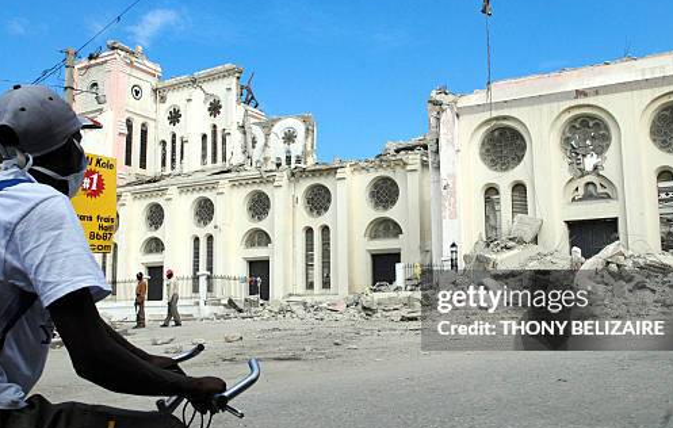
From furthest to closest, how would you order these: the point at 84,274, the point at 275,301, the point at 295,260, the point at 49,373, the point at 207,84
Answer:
the point at 207,84 → the point at 295,260 → the point at 275,301 → the point at 49,373 → the point at 84,274

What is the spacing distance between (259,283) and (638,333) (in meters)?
25.0

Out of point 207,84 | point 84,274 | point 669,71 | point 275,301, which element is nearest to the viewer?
point 84,274

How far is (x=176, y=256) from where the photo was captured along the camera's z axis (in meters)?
36.5

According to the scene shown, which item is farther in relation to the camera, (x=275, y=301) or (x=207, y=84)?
(x=207, y=84)

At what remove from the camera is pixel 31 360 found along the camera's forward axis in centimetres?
155

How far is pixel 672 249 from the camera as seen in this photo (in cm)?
2247

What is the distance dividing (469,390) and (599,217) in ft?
67.2

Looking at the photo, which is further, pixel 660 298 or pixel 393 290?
pixel 393 290

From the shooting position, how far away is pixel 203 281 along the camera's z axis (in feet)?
82.4

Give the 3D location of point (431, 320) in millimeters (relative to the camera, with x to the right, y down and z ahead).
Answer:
(2409, 2702, 15589)

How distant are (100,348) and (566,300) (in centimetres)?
1476

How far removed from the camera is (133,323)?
70.1ft

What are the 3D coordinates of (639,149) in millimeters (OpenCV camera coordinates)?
(11656, -2470, 23536)

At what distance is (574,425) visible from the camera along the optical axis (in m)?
4.20

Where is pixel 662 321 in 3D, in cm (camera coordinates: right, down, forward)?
(651, 215, 1217)

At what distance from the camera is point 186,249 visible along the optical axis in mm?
36876

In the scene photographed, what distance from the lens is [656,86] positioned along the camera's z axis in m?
23.1

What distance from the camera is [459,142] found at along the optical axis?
26.1 metres

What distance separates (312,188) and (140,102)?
60.4 ft

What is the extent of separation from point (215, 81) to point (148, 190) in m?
9.73

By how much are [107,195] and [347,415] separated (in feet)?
35.0

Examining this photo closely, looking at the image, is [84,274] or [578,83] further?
[578,83]
